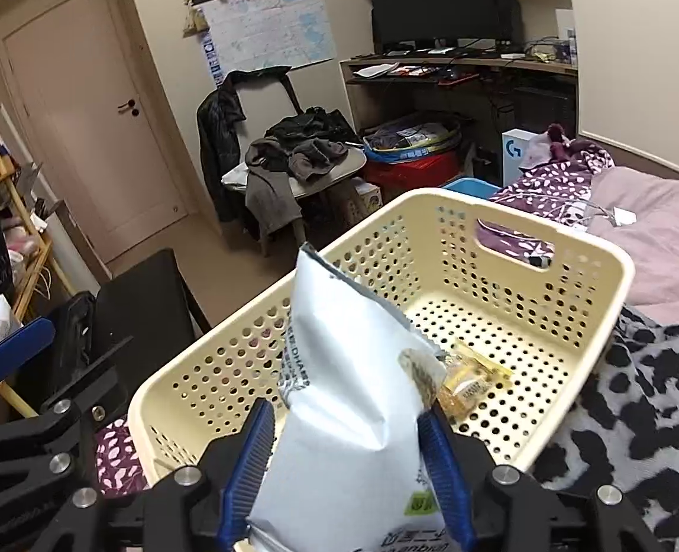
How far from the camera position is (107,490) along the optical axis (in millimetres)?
448

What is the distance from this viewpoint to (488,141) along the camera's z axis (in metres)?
1.734

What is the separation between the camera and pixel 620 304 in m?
0.152

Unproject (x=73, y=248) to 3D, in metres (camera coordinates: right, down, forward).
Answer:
(-1.026, -0.135, 1.129)

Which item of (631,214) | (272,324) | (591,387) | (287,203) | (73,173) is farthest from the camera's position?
(73,173)

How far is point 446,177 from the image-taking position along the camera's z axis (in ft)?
5.252

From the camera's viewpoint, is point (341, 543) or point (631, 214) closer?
point (341, 543)

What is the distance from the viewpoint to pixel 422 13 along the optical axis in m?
1.472

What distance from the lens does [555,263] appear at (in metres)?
0.226

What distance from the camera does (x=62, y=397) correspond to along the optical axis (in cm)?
9.1

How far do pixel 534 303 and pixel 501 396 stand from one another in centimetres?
7.8

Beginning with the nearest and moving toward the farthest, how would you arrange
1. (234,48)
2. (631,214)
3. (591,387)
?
(591,387)
(631,214)
(234,48)

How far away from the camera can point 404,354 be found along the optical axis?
0.101 metres

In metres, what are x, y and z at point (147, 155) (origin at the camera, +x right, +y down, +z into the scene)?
(-1.409, -0.917, 2.325)

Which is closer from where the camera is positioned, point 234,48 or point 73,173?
point 234,48

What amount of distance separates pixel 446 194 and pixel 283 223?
108.6 centimetres

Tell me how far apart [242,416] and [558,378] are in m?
0.246

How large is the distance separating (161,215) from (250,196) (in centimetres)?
161.1

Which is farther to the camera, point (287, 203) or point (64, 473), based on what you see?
point (287, 203)

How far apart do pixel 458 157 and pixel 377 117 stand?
83.2 centimetres

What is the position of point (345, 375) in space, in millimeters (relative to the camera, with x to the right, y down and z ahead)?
(2, 26, 94)

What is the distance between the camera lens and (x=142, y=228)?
254.5cm

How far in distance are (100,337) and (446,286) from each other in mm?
904
